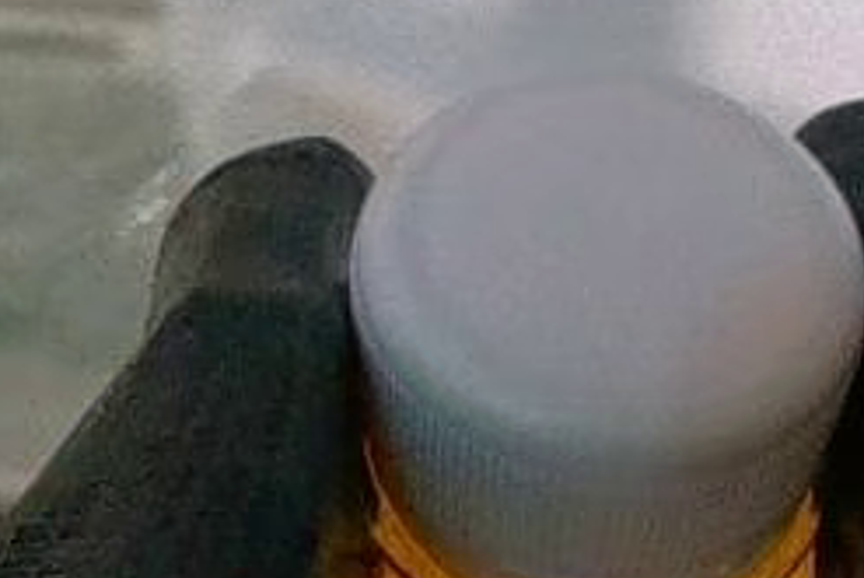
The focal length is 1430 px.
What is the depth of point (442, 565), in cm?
8.1
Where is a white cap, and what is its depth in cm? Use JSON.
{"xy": [606, 278], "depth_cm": 7.4}
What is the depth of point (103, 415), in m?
0.071
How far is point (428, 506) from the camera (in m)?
0.077
